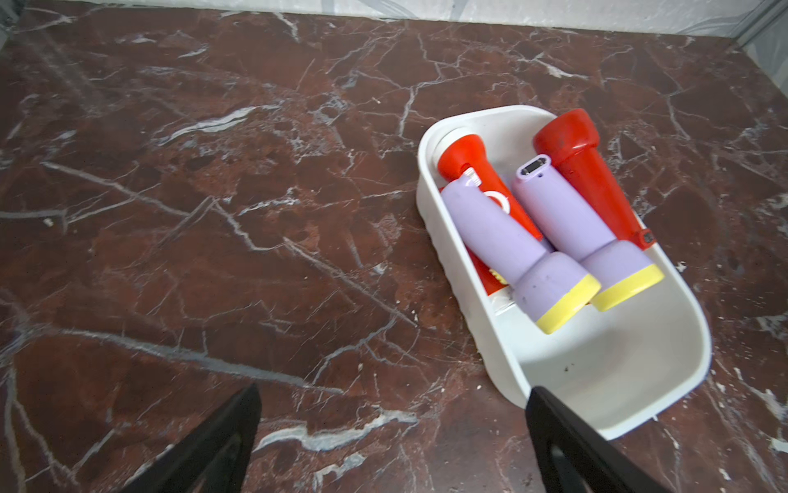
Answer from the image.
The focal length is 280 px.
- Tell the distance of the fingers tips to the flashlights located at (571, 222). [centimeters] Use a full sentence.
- The flashlights located at (571, 222) is located 19.1 cm from the end effector's fingertips.
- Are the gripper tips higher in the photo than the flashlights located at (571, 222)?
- No.
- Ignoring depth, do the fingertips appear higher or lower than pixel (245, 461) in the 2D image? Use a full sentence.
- The fingertips are higher in the 2D image.
